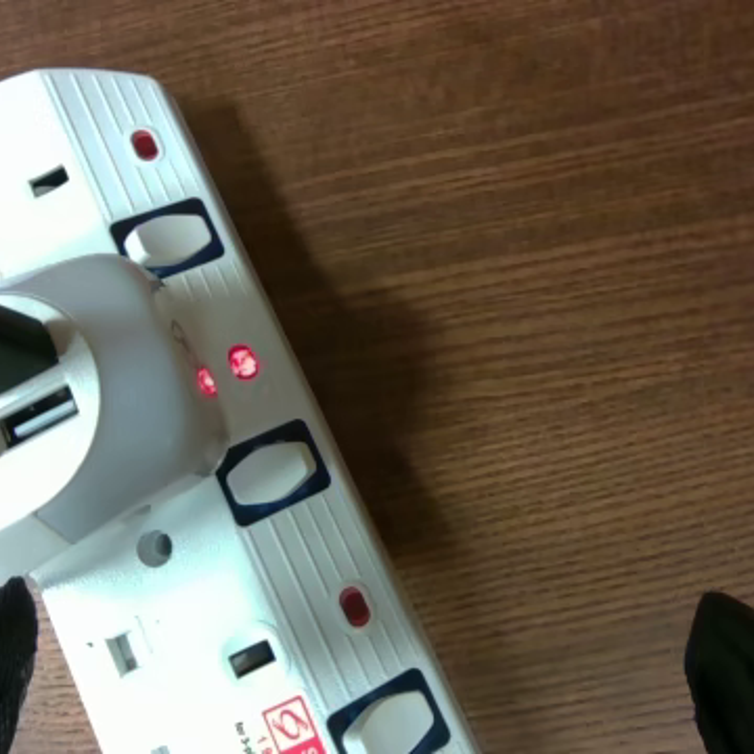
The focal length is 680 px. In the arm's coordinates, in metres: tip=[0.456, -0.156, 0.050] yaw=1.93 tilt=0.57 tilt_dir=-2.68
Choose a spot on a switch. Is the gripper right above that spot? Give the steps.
Switch: pixel (407, 723)
Where the gripper would land: (375, 579)
Error right in the picture ≈ 0.006 m
Error up in the picture ≈ -0.027 m
Picture right, in the arm's axes = (cos(yaw), sin(yaw)) = (cos(1.93), sin(1.93)) = (-0.352, 0.936)
Picture up, in the arm's axes = (-sin(yaw), cos(yaw)) = (-0.936, -0.352)
Move = error right × picture right + error up × picture up = 0.006 × (-0.352, 0.936) + (-0.027) × (-0.936, -0.352) = (0.023, 0.015) m
Goal = tip + move = (0.456, -0.156) + (0.023, 0.015) = (0.479, -0.141) m
Distance to move = √(0.023² + 0.015²) = 0.027 m
Lined up (within 0.02 m)? 0.027 ≥ 0.02, so no
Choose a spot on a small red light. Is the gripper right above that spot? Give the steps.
Small red light: pixel (143, 139)
Where the gripper would land: (375, 579)
Error right in the picture ≈ -0.053 m
Error up in the picture ≈ 0.093 m
Picture right, in the arm's axes = (cos(yaw), sin(yaw)) = (cos(1.93), sin(1.93)) = (-0.352, 0.936)
Picture up, in the arm's axes = (-sin(yaw), cos(yaw)) = (-0.936, -0.352)
Move = error right × picture right + error up × picture up = -0.053 × (-0.352, 0.936) + 0.093 × (-0.936, -0.352) = (-0.068, -0.082) m
Goal = tip + move = (0.456, -0.156) + (-0.068, -0.082) = (0.388, -0.238) m
Distance to move = √((-0.068)² + (-0.082)²) = 0.107 m
Lined up (within 0.02 m)? 0.107 ≥ 0.02, so no
